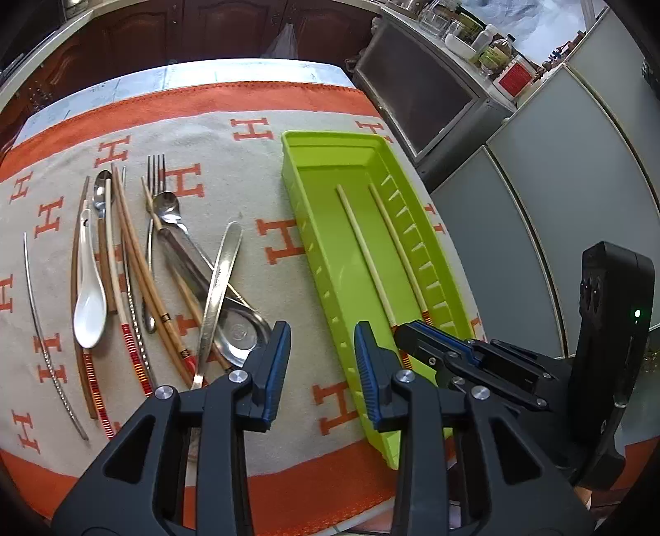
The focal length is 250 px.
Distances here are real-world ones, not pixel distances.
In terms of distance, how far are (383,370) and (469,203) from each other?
0.652 m

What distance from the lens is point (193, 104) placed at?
0.253 m

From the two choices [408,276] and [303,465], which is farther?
[408,276]

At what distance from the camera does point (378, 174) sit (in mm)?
273

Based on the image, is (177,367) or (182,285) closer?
(177,367)

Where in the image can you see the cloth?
[248, 173]

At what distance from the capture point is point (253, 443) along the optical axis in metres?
0.151

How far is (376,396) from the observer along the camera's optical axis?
0.232ft

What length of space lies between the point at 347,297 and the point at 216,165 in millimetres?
183

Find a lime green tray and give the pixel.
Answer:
(313, 214)

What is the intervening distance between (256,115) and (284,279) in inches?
8.42

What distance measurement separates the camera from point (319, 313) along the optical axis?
20.9 centimetres

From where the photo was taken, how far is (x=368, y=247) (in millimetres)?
245

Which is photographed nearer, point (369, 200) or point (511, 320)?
point (369, 200)

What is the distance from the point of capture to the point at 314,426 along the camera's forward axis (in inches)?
6.71

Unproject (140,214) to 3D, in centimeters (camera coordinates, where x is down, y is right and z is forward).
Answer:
(-4.1, -17.0, 18.8)

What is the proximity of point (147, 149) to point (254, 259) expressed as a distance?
0.600 ft

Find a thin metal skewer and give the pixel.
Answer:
(33, 306)

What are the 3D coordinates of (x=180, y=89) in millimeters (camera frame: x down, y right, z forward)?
(-240, -202, 258)

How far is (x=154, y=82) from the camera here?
256mm
